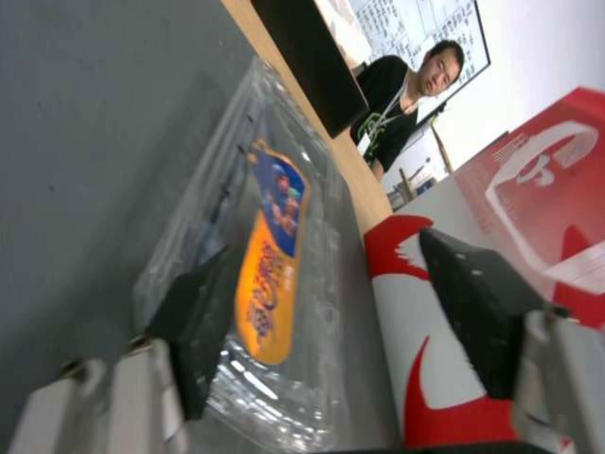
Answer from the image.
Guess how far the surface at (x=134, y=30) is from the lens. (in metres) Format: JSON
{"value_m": 0.193}
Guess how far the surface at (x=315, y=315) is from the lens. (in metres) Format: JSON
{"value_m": 0.235}
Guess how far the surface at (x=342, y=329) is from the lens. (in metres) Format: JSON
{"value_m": 0.271}
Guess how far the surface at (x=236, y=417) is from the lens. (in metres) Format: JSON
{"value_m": 0.142}
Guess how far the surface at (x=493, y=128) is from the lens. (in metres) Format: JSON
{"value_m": 2.857}
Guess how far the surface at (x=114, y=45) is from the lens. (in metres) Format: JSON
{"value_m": 0.171}
